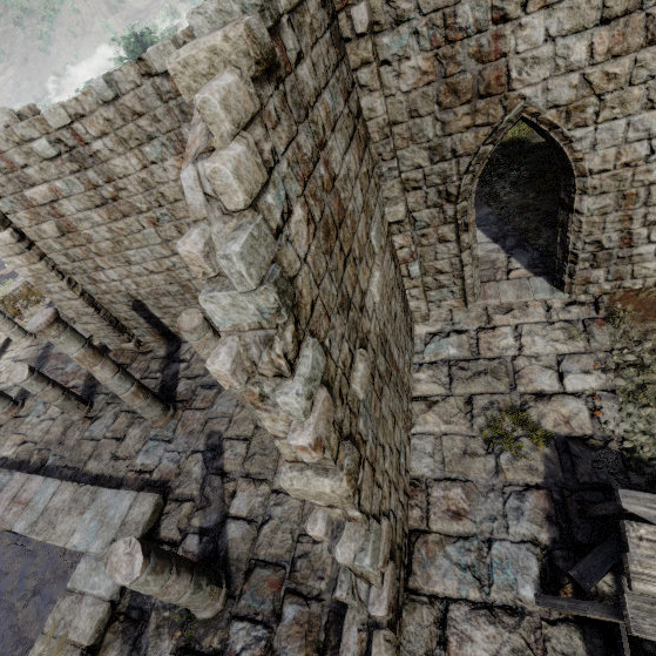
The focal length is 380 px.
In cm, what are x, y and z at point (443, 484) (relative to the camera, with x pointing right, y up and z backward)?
(198, -268, -654)

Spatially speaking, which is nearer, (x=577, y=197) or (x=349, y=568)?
(x=349, y=568)

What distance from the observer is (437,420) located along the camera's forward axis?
23.9 feet

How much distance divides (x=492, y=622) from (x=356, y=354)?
4.06 meters

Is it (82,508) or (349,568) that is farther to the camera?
(82,508)

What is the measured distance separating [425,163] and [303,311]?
439 centimetres

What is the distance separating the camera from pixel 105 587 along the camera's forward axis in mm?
7164

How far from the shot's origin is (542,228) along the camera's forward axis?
32.0 feet

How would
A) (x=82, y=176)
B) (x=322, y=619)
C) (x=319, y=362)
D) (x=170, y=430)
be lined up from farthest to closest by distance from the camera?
(x=170, y=430) → (x=82, y=176) → (x=322, y=619) → (x=319, y=362)

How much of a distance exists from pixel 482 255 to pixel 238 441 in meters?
7.73

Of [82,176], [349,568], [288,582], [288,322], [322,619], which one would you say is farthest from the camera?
[82,176]

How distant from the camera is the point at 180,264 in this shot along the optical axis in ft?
32.1

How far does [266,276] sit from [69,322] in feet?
57.2

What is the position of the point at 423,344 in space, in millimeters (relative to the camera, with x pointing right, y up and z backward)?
(2170, -365, -8573)

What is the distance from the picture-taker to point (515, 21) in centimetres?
485

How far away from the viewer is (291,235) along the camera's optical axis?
3.48 meters

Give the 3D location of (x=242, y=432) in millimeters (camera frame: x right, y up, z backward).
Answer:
(-2009, -2440, -8893)

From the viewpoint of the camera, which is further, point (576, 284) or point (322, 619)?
point (576, 284)

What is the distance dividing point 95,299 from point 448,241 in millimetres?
10662

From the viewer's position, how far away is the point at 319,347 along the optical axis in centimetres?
371

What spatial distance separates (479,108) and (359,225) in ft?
8.79

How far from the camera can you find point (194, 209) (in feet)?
10.4

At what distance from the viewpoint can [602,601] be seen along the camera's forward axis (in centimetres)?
491
